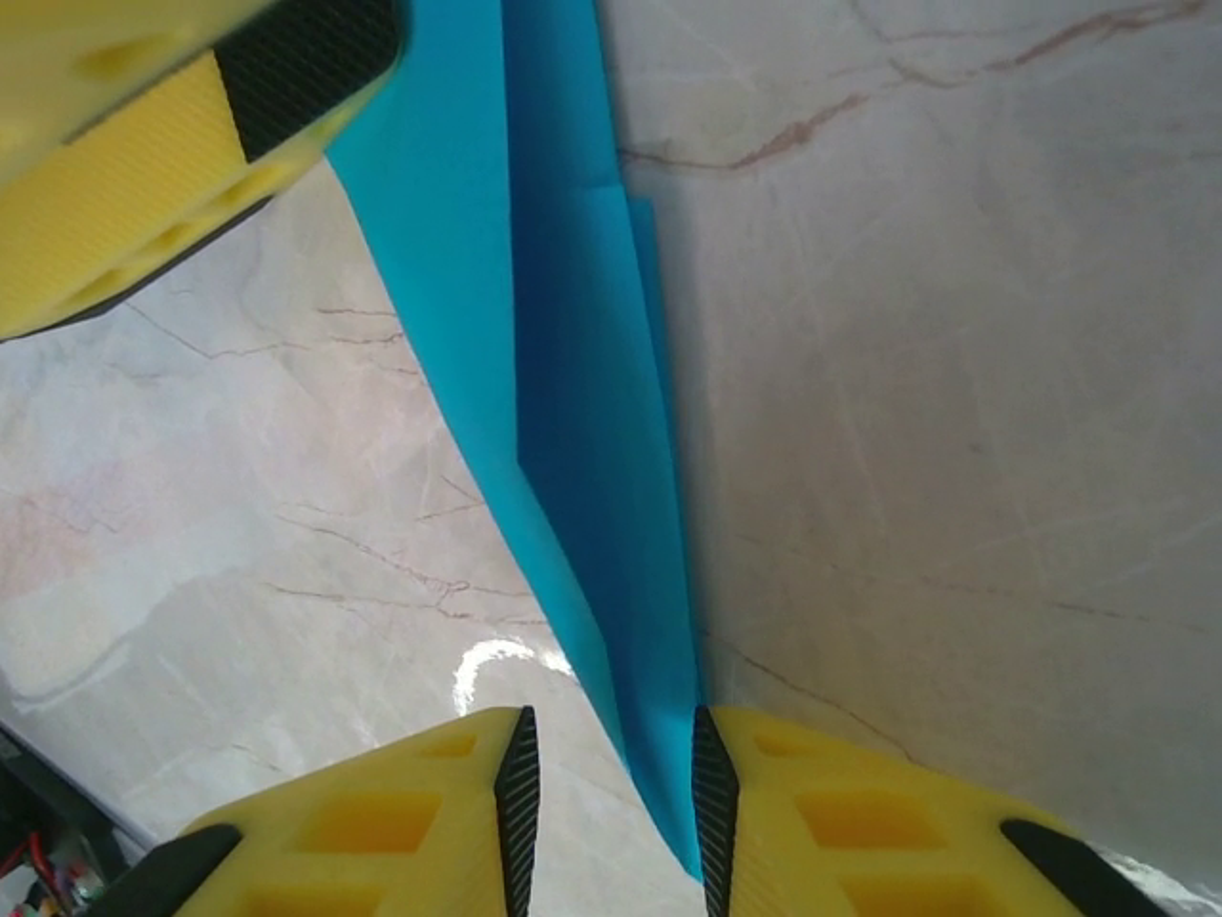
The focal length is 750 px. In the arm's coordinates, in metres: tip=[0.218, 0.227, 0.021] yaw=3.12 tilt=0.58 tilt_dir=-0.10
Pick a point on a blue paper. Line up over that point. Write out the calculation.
Blue paper: pixel (510, 247)
Spot straight below the gripper: (640, 713)
Offset right in the image ≈ -0.017 m
Offset up in the image ≈ 0.058 m
Image right, in the arm's axes = (cos(yaw), sin(yaw)) = (cos(3.12), sin(3.12)) = (-1.000, 0.022)
Image up, in the arm's axes = (-sin(yaw), cos(yaw)) = (-0.022, -1.000)
Move = offset right × image right + offset up × image up = -0.017 × (-1.000, 0.022) + 0.058 × (-0.022, -1.000) = (0.016, -0.058) m
Target = tip + move = (0.218, 0.227) + (0.016, -0.058) = (0.234, 0.169) m
Distance to move = √(0.016² + (-0.058)²) = 0.060 m
Lined up to begin with (within 0.02 m)? 0.060 ≥ 0.02, so no
